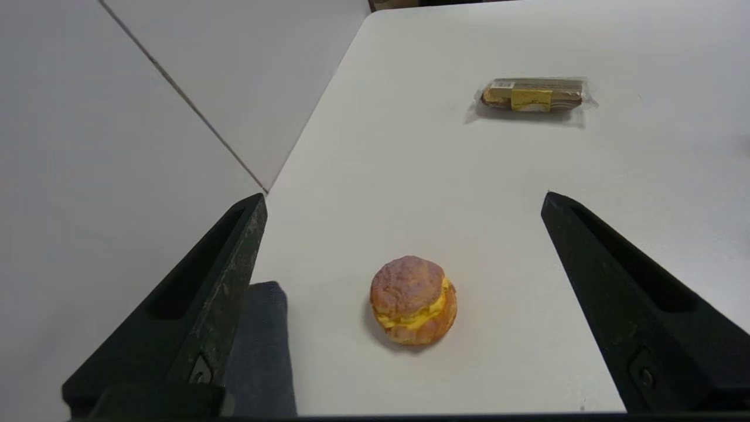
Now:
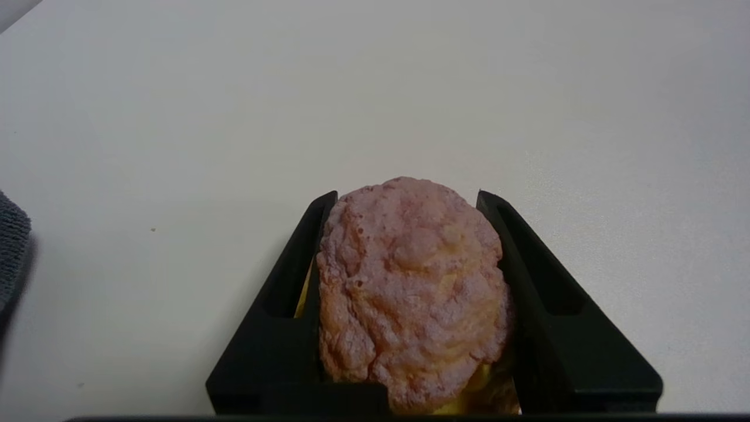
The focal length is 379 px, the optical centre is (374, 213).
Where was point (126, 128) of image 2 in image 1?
[302, 257]
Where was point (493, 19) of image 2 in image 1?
[439, 174]
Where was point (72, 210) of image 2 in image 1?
[292, 291]
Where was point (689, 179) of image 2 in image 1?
[524, 232]
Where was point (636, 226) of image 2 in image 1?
[500, 257]
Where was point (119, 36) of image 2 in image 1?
[290, 219]
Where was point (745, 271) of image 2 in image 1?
[544, 267]
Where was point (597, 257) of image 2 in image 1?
[484, 272]
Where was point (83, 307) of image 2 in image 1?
[304, 322]
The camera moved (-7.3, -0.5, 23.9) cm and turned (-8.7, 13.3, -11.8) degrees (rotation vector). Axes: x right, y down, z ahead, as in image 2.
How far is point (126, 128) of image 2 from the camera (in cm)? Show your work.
Match in image 1: (302, 257)
Lens distortion: small
Without the rotation = (302, 257) rotated by (8.7, -13.3, 11.8) degrees = (204, 174)
Disparity in x = 204 − 126 = 78 px
Pixels from centre = 204 − 374 = -170 px
Depth = (focal length × move right − pixels from centre × move ahead) ÷ disparity = (379 × (-7.3) − (-170) × 23.9) ÷ 78 = (-2766.7 − (-4063)) ÷ 78 = 1296.3 ÷ 78 = 16.6 cm
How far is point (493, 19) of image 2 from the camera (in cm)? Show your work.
Match in image 1: (439, 174)
Lens distortion: small
Without the rotation = (439, 174) rotated by (8.7, -13.3, 11.8) degrees = (364, 121)
Disparity in x = 364 − 493 = -129 px
Pixels from centre = 364 − 374 = -10 px
Depth = (focal length × move right − pixels from centre × move ahead) ÷ disparity = (379 × (-7.3) − (-10) × 23.9) ÷ (-129) = (-2766.7 − (-239)) ÷ (-129) = -2527.7 ÷ (-129) = 19.6 cm
